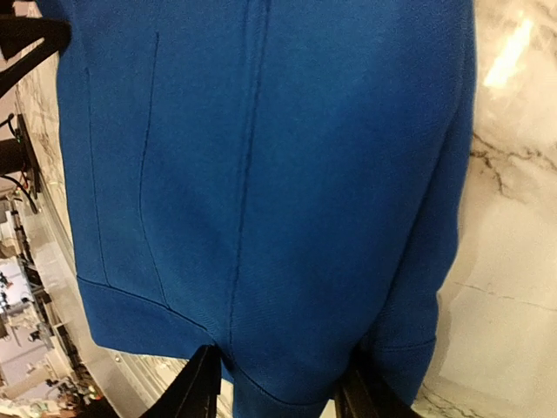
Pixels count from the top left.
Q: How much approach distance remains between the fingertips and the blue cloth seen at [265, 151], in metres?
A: 0.019 metres
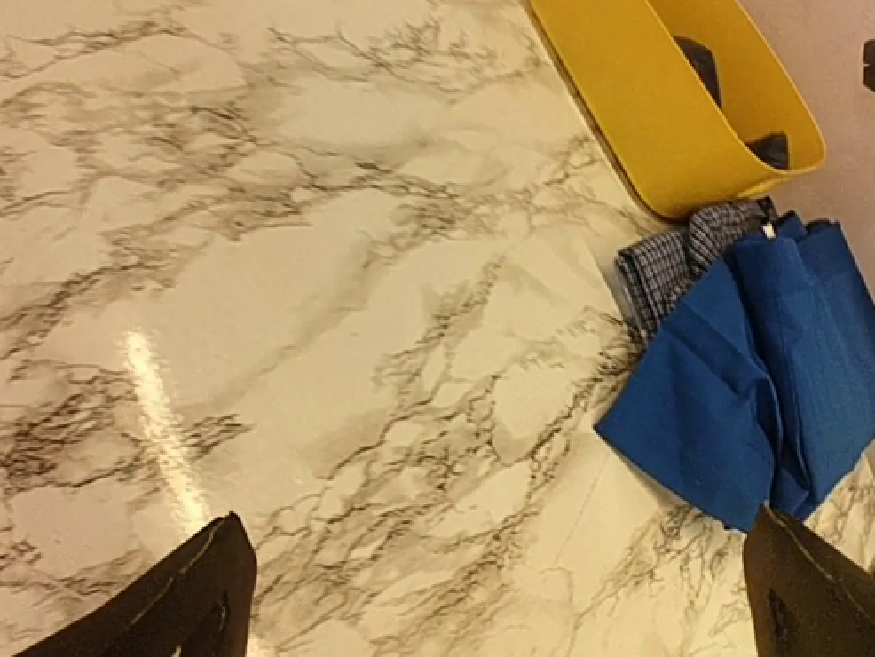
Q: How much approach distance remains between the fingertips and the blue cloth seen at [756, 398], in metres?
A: 0.235 metres
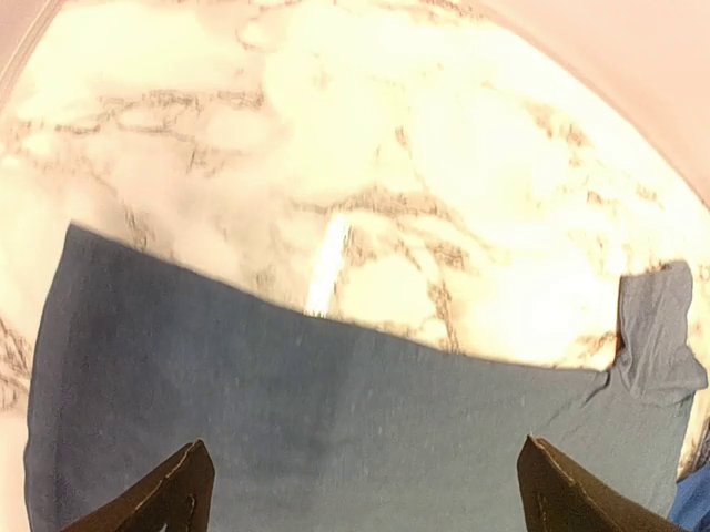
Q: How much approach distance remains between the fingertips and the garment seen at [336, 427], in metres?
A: 0.083 metres
